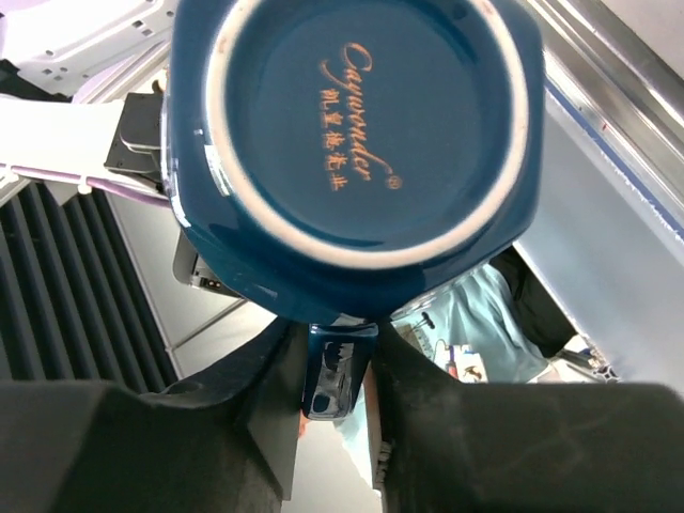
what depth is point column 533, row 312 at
85.7 cm
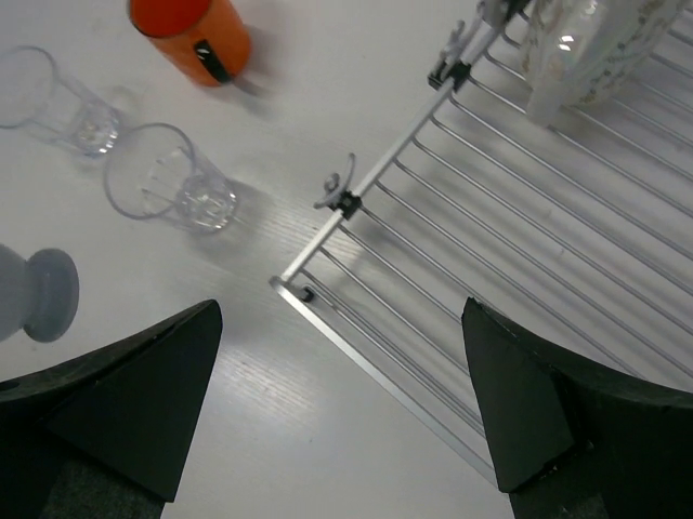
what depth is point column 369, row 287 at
38.3 cm
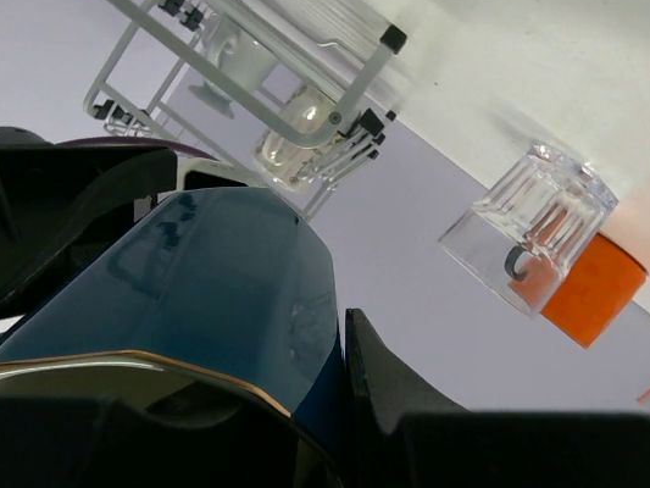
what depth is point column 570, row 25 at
15.5 cm
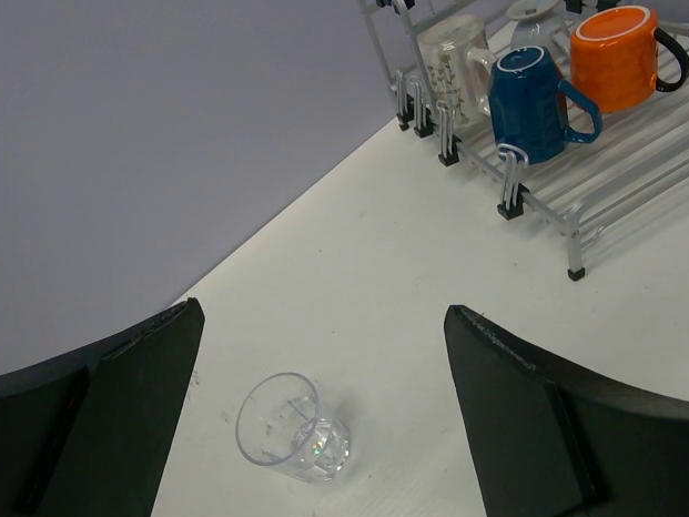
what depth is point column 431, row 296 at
50.6 cm
